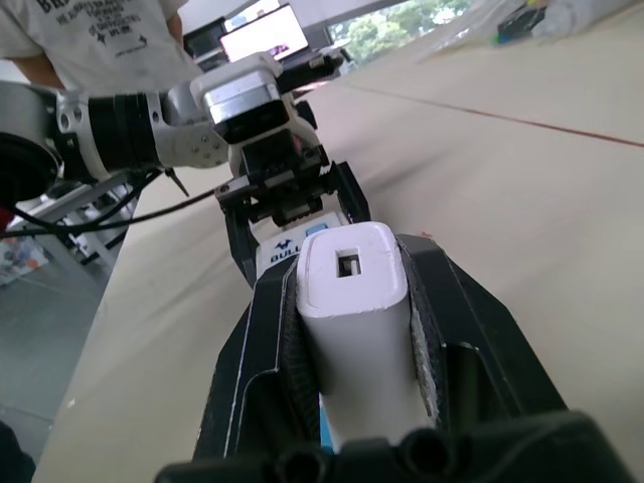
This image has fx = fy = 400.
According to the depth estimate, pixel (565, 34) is 44 cm from the camera.
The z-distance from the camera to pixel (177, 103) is 29 cm.
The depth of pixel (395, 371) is 8 cm.
